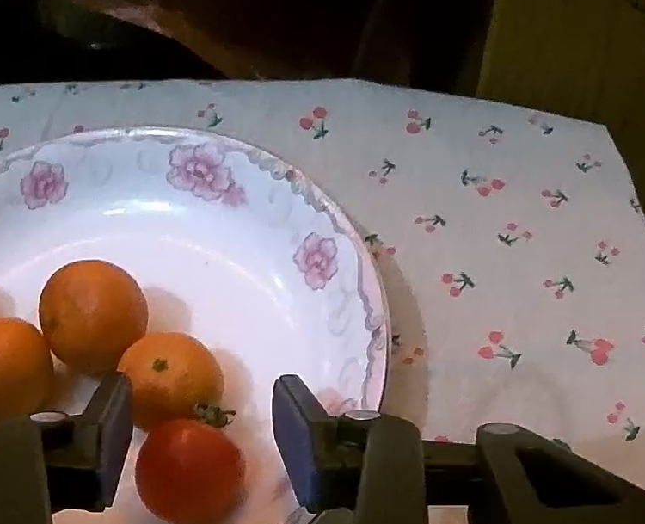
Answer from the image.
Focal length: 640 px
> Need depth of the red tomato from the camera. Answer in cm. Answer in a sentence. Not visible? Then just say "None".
The red tomato sits 15.1 cm from the camera.
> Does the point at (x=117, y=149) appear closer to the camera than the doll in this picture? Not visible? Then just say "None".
None
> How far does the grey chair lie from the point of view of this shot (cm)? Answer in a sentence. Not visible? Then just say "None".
None
